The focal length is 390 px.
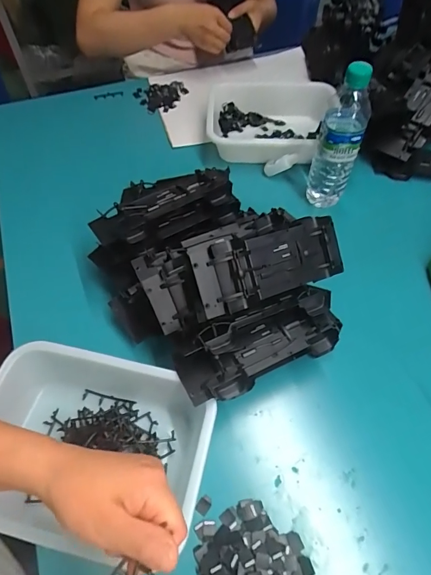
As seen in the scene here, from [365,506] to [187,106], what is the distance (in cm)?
79.5

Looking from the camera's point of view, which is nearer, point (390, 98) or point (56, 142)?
point (390, 98)

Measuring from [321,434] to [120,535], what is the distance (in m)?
0.294

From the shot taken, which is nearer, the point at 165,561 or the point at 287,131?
the point at 165,561

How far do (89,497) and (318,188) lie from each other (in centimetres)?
57.5

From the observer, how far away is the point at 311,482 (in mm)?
448

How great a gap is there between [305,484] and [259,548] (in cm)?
8.5

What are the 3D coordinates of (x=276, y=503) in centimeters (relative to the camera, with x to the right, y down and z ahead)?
(6.7, 23.7, 43.4)

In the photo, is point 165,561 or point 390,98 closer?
point 165,561

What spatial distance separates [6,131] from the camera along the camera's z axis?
918 mm

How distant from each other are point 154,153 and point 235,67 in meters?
0.276

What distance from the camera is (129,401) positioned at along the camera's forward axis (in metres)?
0.485

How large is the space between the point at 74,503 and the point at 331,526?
0.293 m

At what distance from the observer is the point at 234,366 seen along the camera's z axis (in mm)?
439

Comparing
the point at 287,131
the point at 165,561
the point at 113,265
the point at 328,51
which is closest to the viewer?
the point at 165,561

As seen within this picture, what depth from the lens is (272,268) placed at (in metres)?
0.451

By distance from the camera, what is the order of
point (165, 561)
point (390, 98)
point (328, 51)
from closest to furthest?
point (165, 561) → point (390, 98) → point (328, 51)

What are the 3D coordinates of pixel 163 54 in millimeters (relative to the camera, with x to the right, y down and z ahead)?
(-135, -606, 1026)

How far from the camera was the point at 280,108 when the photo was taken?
0.816 metres

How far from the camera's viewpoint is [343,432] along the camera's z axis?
483 millimetres

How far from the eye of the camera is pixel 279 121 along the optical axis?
0.803 m

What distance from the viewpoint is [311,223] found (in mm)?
495

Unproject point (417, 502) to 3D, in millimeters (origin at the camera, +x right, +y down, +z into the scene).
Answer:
(224, 238, 437)
